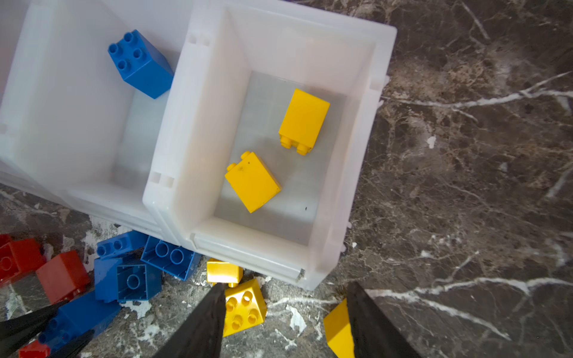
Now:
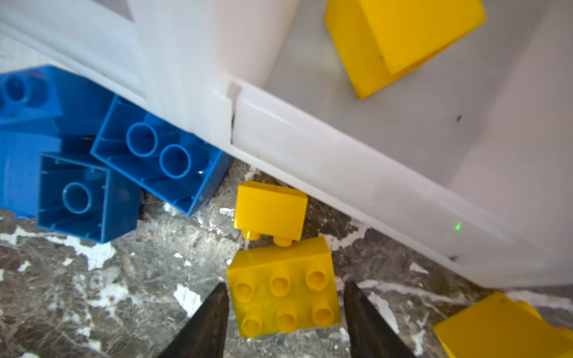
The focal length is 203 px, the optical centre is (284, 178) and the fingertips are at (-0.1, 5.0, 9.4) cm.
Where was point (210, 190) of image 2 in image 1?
[196, 264]
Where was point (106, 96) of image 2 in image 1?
[146, 236]
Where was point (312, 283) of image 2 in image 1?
[245, 302]
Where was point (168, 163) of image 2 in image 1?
[174, 258]
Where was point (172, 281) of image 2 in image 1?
[182, 317]
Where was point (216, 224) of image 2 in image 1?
[201, 281]
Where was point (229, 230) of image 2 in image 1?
[208, 283]
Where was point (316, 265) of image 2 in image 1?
[247, 293]
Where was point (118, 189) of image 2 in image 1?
[150, 273]
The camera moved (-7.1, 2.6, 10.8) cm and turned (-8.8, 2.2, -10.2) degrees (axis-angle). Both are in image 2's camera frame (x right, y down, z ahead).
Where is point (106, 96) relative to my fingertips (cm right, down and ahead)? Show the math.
Same point in image 1: (146, 236)
Lens distortion: small, but non-square pixels can throw off triangulation
Estimated depth ≈ 8.2 cm
Right of the camera ≈ -7.2 cm
Down from the camera ≈ -3.1 cm
Offset = (right, down, depth) − fingertips = (-7.2, -3.1, 8.2) − (-0.1, 5.0, 9.4) = (-7.1, -8.1, -1.2) cm
Between the fingers? no
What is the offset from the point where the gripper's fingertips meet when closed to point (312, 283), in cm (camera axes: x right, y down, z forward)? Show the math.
Same point in image 1: (245, 302)
Lens distortion: small
Corrected for the turn = (245, 302) rotated by (8.8, -2.2, 10.2) degrees = (223, 255)
Disparity in x = 223 − 312 = -89 px
Pixels from centre = 223 − 284 = -61 px
Depth = (focal length × move right − pixels from centre × move ahead) / disparity = (203 × (-7.1) − (-61) × 10.8) / (-89) = (-1441.3 − (-658.8)) / (-89) = -782.5 / (-89) = 8.8 cm
Right of the camera ≈ 1.2 cm
Down from the camera ≈ 4.3 cm
Offset = (right, down, depth) − fingertips = (1.2, 4.3, 8.8) − (-0.1, 5.0, 9.4) = (1.3, -0.7, -0.6) cm
Between the fingers? yes
